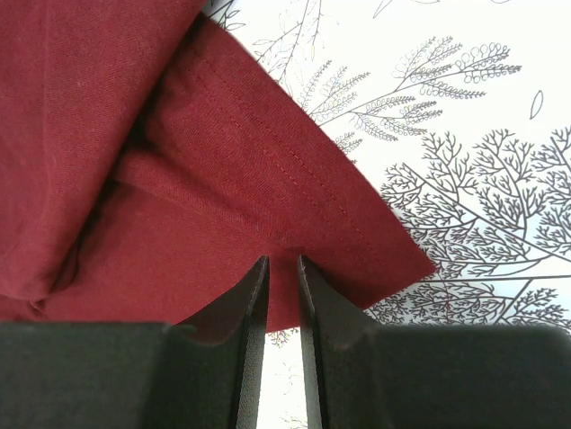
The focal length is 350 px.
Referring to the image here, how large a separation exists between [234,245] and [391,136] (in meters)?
0.088

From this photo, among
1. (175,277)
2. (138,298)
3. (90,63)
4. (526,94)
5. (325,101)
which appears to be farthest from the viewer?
(138,298)

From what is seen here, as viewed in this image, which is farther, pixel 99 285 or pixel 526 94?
pixel 99 285

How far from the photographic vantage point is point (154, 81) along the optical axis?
14.5cm

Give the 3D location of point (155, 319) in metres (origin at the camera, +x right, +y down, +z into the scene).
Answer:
(-0.080, 0.064, 0.215)

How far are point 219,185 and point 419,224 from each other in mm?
85

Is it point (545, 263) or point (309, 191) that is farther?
point (309, 191)

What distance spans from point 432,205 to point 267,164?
64mm

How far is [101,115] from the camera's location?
15.3 centimetres

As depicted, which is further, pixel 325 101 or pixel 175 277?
pixel 175 277

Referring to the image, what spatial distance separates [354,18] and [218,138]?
2.71 inches

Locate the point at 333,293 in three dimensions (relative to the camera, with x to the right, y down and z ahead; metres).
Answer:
(0.014, 0.023, 0.102)

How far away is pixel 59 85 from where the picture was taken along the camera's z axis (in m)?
0.155

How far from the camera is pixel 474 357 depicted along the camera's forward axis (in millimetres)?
32

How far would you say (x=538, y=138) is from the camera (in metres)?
0.099

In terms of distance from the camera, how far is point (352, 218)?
0.442 ft

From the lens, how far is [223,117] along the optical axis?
0.144 m

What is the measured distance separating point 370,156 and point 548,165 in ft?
0.171

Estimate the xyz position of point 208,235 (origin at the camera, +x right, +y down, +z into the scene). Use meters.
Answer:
(-0.038, 0.010, 0.173)

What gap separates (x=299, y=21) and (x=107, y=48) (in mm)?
78

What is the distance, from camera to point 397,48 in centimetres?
10.9

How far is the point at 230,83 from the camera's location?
138 mm

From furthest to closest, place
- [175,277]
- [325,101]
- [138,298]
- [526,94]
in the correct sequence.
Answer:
[138,298] > [175,277] > [325,101] > [526,94]
